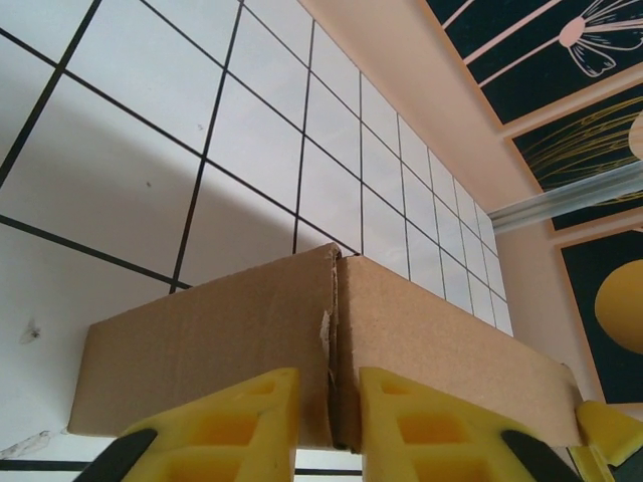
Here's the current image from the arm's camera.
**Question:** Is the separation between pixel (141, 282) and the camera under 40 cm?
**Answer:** yes

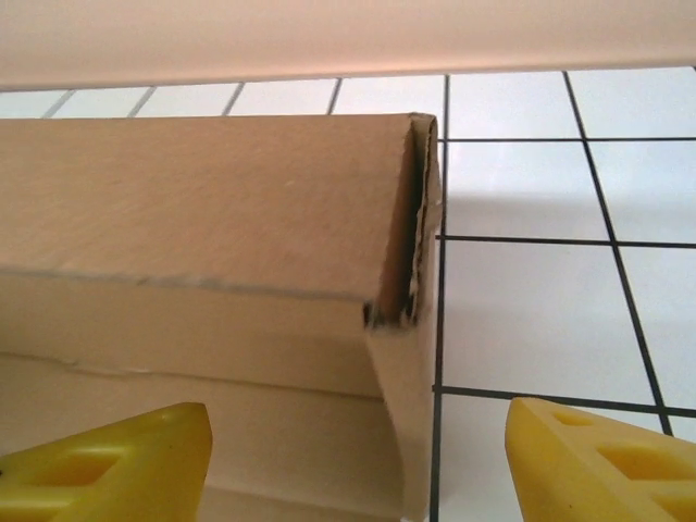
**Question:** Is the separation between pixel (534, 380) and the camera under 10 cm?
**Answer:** no

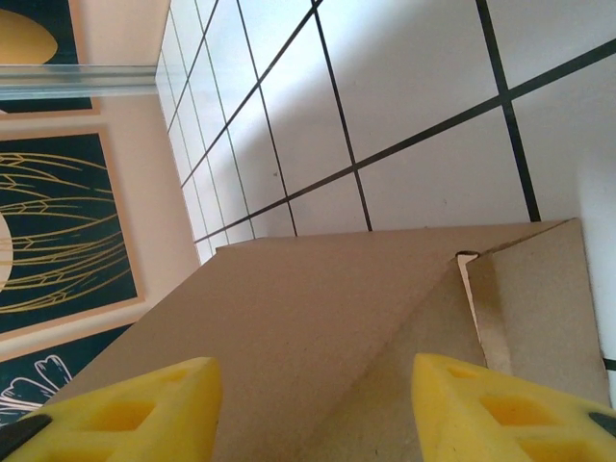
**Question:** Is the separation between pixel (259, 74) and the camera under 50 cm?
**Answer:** yes

